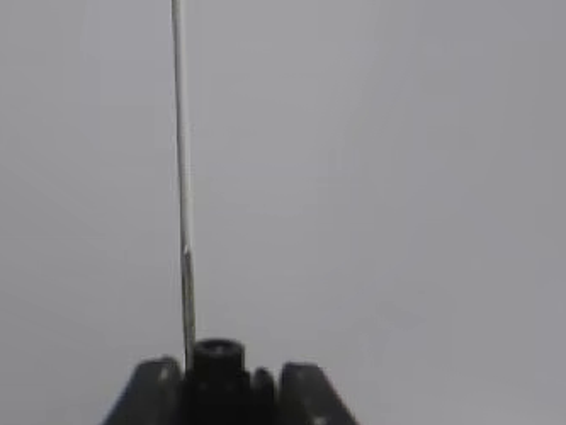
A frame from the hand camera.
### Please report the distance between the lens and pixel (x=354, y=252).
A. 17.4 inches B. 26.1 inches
A.

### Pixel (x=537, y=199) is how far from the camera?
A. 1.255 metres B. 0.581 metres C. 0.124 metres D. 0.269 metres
B.

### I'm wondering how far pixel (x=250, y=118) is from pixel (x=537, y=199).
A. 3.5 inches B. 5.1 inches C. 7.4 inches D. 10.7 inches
D.

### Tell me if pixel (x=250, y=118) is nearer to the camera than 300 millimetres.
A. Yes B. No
B.

